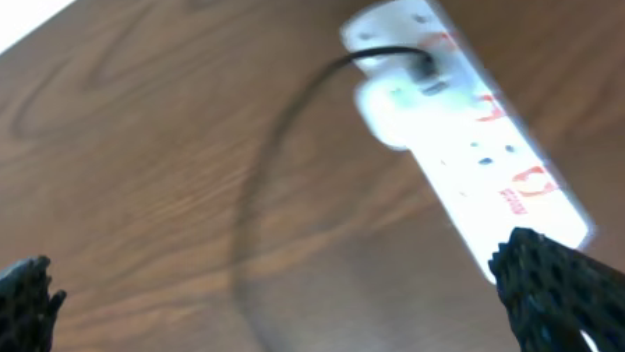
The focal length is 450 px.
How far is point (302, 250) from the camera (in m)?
0.345
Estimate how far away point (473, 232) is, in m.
0.288
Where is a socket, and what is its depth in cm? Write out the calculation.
Location: (448, 119)
Edge pixels: (420, 165), (507, 103)
Span in pixels = √((507 − 420)² + (165 − 103)²) = 107 px
Real span ≈ 7.2 cm
Distance from the camera = focal length × real span / span in pixels = 450 × 7.2 / 107 = 30.3 cm
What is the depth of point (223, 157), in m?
0.388
